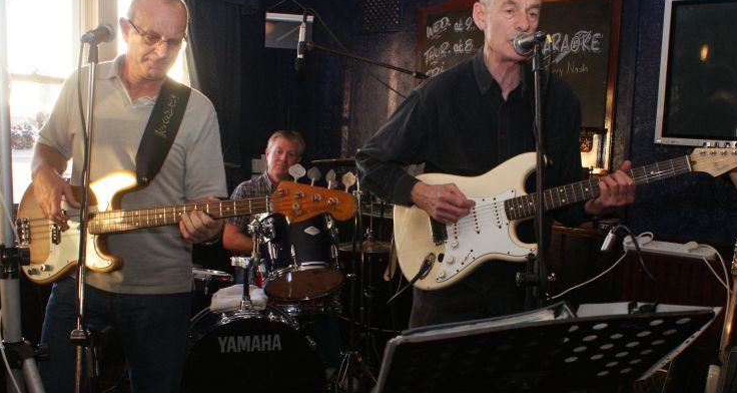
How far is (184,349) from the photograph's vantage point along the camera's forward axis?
2.37 meters

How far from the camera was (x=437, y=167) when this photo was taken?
242cm

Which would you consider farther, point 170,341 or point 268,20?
point 268,20

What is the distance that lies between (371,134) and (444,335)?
476 centimetres

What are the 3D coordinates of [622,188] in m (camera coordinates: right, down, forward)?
(0.81, -0.02, 2.07)

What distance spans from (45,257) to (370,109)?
3919 mm

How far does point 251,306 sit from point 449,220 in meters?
1.33

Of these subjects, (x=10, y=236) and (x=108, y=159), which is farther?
(x=108, y=159)

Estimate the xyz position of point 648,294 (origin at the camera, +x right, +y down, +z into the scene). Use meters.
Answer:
(1.58, 0.55, 3.65)

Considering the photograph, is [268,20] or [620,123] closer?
[620,123]

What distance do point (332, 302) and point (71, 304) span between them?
1.67m

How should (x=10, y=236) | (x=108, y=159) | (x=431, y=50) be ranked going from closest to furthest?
(x=10, y=236)
(x=108, y=159)
(x=431, y=50)

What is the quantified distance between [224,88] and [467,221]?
3.66 m

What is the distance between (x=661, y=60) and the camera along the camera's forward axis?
4.07 metres

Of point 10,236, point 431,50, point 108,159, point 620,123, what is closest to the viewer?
point 10,236

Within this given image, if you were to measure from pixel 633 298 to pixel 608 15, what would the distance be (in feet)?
6.65

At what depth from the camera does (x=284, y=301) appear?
11.5 ft

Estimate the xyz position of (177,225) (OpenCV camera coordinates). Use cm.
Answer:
(-66, 10, 232)

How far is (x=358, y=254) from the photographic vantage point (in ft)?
13.9

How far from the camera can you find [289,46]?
5889 mm

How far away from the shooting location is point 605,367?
1549 mm

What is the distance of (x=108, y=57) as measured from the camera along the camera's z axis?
16.4 feet

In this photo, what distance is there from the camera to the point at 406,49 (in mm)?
5693
